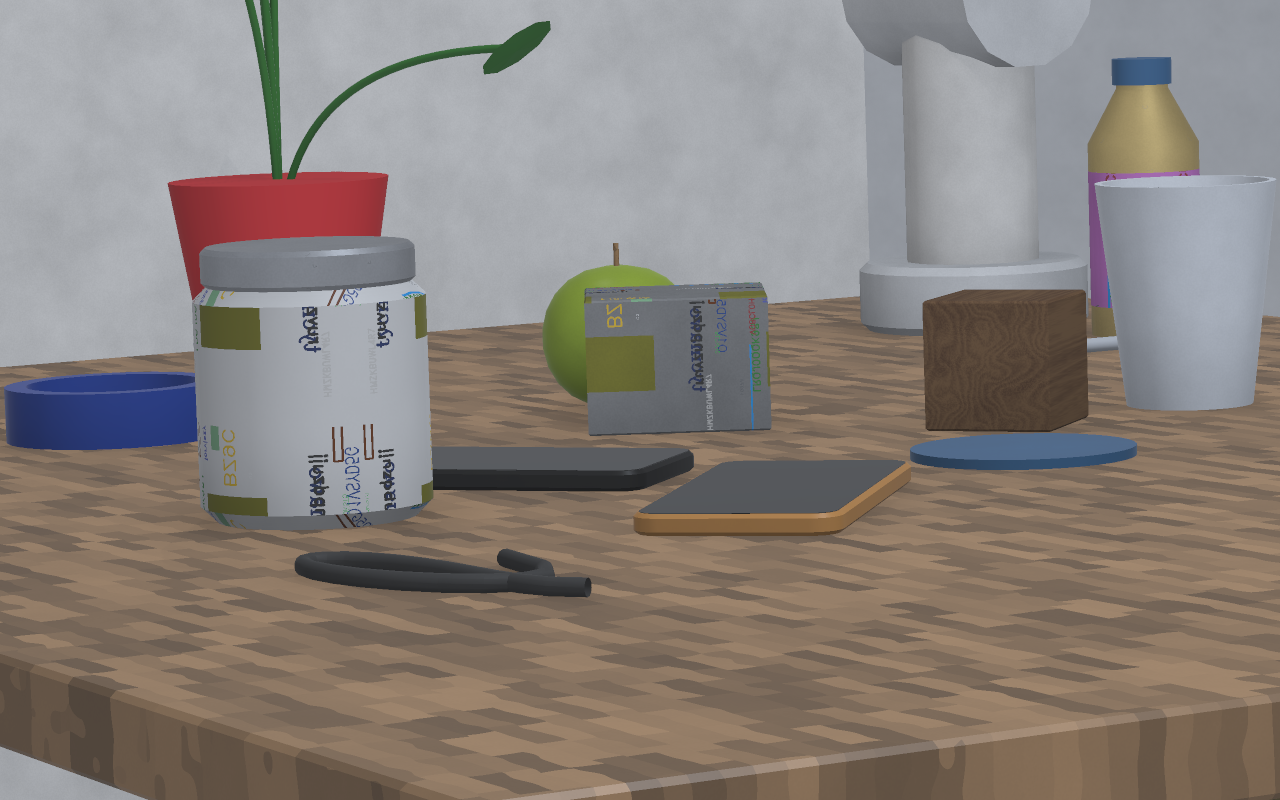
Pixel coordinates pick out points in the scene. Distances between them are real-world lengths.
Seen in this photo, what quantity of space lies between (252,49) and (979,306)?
74.8cm

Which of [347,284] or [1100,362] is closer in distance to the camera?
[347,284]

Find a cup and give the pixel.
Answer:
(1187, 285)

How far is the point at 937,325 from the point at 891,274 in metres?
0.441

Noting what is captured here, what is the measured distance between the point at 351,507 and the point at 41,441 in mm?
338

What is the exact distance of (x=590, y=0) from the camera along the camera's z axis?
109.05 inches

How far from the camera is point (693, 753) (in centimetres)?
129.9

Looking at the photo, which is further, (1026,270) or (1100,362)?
(1026,270)

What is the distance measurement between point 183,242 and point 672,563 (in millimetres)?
731

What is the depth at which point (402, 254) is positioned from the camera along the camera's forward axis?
179.8cm

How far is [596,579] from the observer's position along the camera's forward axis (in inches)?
64.32

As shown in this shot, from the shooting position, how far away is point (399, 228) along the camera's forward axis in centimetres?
272.0

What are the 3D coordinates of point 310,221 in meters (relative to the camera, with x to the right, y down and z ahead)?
(-0.158, -0.086, 2.315)

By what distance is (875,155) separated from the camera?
5.556m

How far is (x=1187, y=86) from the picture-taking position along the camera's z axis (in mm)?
5650

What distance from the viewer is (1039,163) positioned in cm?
561.0

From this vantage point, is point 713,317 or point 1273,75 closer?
point 713,317

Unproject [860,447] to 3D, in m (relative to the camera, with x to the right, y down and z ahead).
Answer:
(0.091, 0.020, 1.991)
